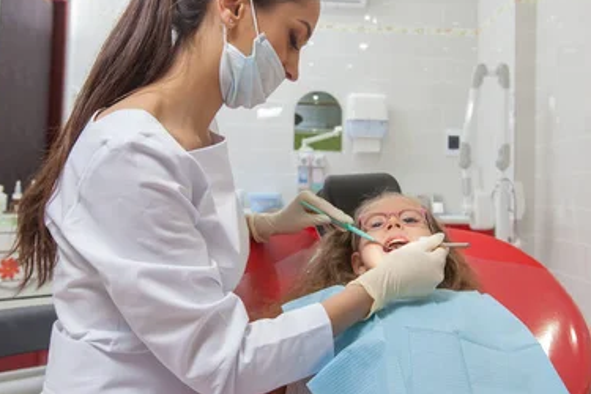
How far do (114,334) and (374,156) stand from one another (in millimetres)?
3390

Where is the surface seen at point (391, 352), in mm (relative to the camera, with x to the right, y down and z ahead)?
(178, 286, 1106)

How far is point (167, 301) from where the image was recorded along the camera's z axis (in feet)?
2.77

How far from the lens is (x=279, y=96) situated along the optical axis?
13.7 ft

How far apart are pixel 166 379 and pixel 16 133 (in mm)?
2708

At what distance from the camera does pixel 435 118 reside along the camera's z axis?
164 inches

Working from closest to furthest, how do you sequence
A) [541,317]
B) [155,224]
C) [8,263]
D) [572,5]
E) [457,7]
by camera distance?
[155,224] → [541,317] → [8,263] → [572,5] → [457,7]

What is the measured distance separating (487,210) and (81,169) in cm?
282

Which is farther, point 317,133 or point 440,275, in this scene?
point 317,133

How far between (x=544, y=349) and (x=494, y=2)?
10.5ft

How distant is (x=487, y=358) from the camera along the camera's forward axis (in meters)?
1.13

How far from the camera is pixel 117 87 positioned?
41.5 inches

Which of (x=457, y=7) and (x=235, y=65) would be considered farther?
(x=457, y=7)

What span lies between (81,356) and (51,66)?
315 centimetres

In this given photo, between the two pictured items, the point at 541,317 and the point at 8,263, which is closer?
the point at 541,317

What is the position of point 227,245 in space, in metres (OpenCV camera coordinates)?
(-0.11, 0.08, 1.02)

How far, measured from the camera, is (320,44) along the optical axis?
4.17m

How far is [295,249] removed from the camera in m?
1.59

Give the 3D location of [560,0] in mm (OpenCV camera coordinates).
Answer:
(1471, -1090, 3183)

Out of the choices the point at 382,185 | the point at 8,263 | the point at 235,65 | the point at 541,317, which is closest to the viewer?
the point at 235,65

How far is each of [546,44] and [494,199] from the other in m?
0.96

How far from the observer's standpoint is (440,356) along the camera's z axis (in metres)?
1.11

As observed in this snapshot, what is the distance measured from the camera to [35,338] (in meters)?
1.48
